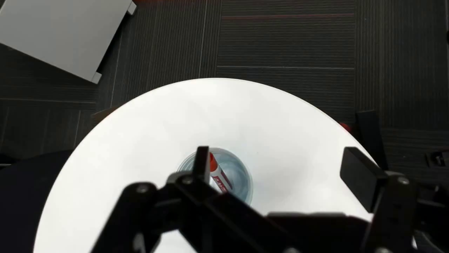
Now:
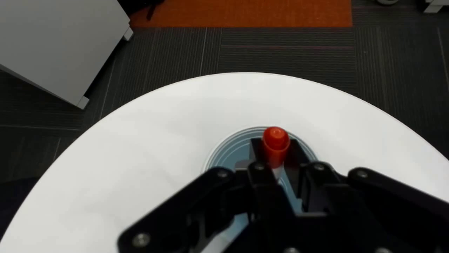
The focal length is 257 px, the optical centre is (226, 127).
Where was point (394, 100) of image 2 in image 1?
[389, 69]
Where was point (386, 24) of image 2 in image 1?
out of view
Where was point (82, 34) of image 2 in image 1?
[88, 15]
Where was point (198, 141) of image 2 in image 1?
[178, 135]
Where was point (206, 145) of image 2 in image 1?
[184, 138]
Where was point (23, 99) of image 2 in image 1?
[44, 75]
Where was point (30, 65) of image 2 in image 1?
[46, 50]
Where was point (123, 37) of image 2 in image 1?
[127, 12]
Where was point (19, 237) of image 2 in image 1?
[56, 203]
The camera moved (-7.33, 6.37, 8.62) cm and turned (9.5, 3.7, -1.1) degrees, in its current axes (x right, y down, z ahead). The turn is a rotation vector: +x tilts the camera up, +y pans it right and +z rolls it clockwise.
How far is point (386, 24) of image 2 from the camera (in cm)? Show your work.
Same point in image 1: out of view, so can't triangulate
Depth ~ 115.9 cm
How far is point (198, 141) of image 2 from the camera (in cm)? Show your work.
Same point in image 1: (178, 135)
Lens distortion: small
Without the rotation = (178, 135) rotated by (-9.5, -3.7, 1.1) degrees = (159, 178)
Disparity in x = 159 - 198 = -39 px
Pixels from centre = 159 - 226 = -67 px
Depth = (focal length * move right - pixels from centre * move ahead) / disparity = (257 * (-7.33) - (-67) * 8.62) / (-39) = (-1883.81 - (-577.54)) / (-39) = -1306.27 / (-39) = 33.5 cm
